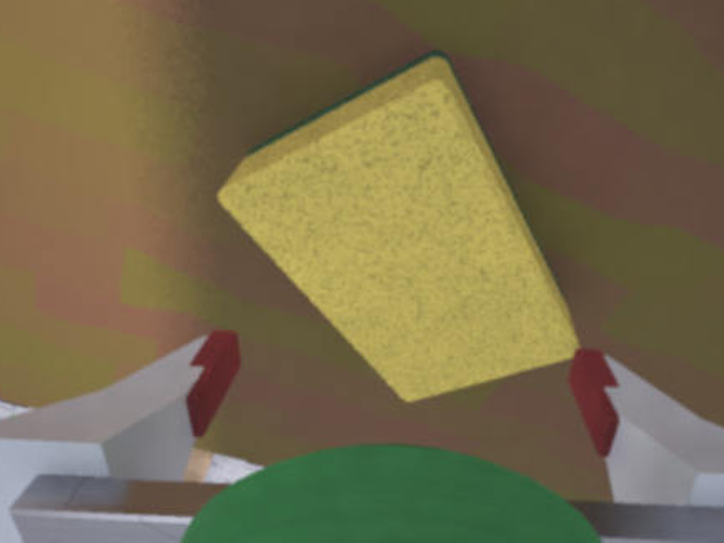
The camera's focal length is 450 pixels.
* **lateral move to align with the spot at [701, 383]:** Right by 5.4 inches
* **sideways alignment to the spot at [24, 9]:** Left by 4.3 inches
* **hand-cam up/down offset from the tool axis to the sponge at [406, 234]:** Up by 0.7 inches
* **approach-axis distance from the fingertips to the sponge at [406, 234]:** 1.3 inches
